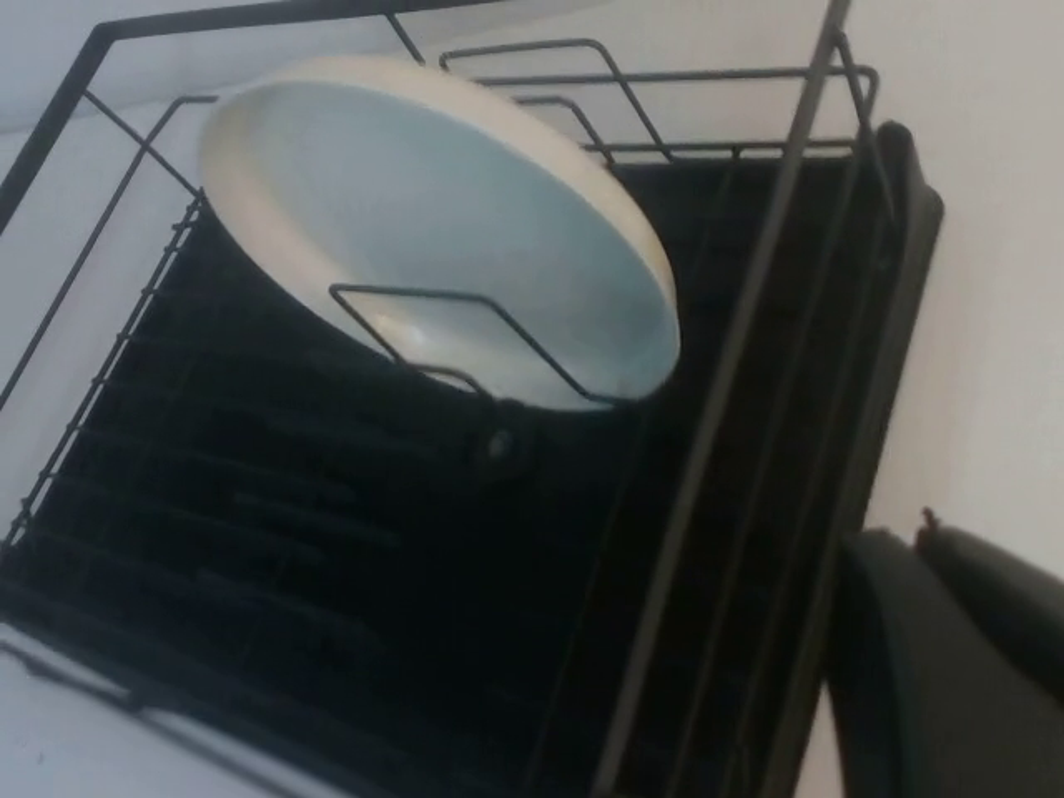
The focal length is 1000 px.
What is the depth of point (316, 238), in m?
0.402
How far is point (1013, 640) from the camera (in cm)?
8.9
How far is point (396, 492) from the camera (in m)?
0.461
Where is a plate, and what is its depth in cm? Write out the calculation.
Location: (451, 215)
Edge pixels: (203, 128), (677, 318)
Size in the image = sqrt((677 - 203)^2 + (318 - 128)^2) = 511 px
True size ≈ 17.6 cm
Depth = focal length * true size / size in the image = 1000 * 17.6 / 511 = 34.4 cm
